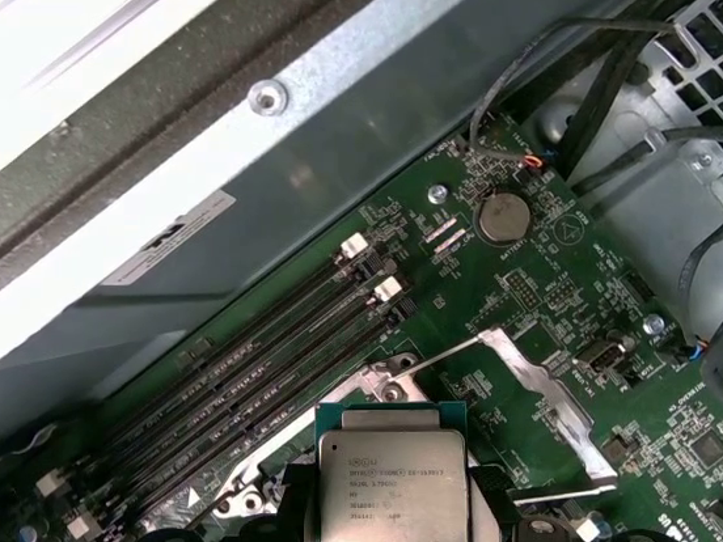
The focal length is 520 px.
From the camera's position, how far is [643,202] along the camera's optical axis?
0.736ft

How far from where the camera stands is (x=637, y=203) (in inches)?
8.84

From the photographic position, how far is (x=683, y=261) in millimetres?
223

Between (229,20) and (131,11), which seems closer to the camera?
(229,20)

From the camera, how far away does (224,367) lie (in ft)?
0.690

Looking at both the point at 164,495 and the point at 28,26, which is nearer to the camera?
the point at 164,495

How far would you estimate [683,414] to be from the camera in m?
0.207

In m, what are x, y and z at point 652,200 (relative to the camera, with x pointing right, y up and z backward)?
(0.127, 0.030, -0.224)

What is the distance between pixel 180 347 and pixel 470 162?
0.141 metres

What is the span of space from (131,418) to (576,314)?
0.186 meters

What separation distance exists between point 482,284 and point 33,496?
0.204 m

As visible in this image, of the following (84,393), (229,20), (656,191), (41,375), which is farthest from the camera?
(656,191)

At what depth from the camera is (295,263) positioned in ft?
0.689

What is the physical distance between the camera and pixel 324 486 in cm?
14.2

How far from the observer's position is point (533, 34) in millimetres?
168

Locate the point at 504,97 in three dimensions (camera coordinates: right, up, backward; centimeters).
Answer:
(6.2, 7.5, -22.1)

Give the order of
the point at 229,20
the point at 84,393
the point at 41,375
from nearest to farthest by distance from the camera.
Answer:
1. the point at 229,20
2. the point at 41,375
3. the point at 84,393

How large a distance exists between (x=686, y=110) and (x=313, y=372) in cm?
19.0

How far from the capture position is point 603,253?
209 mm

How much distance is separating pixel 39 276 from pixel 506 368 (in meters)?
0.180

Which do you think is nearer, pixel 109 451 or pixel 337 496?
pixel 337 496

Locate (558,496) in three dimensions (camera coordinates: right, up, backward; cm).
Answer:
(7.6, -8.7, -20.0)
